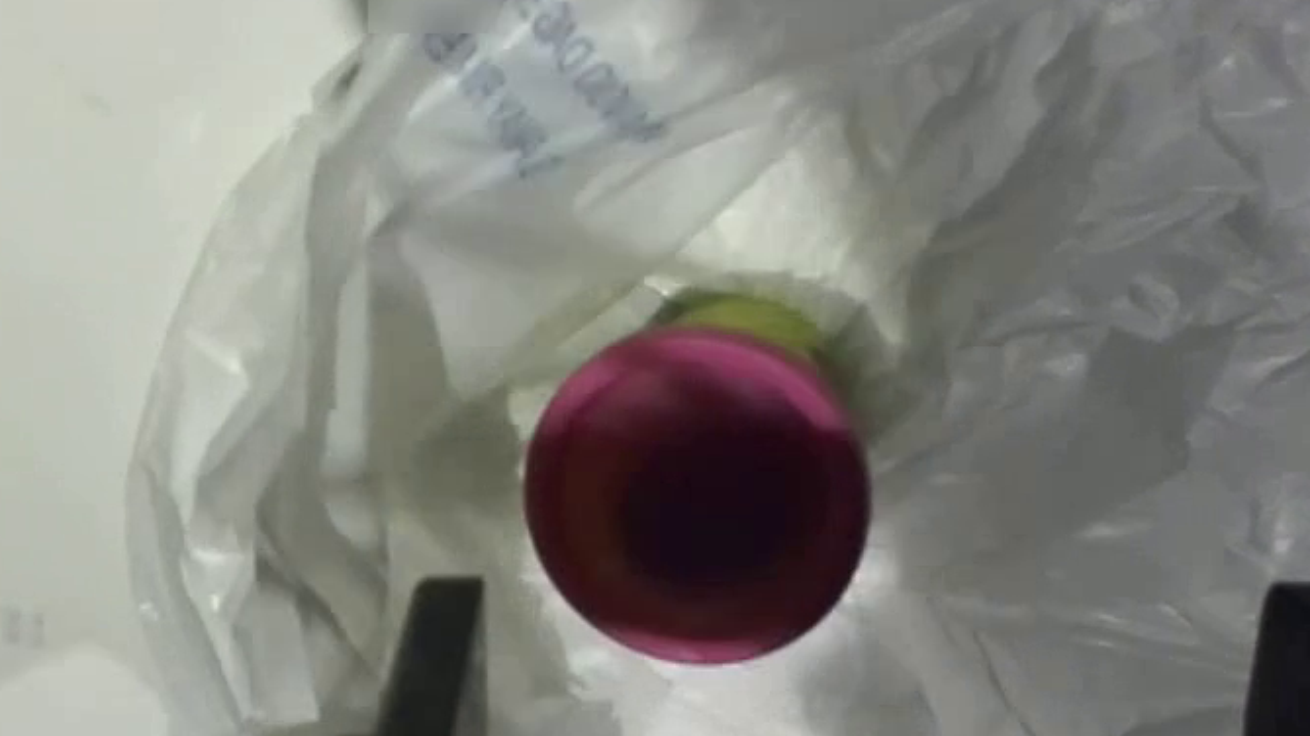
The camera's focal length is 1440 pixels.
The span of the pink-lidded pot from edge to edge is 5.0 centimeters.
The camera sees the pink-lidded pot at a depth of 20.8 centimeters.
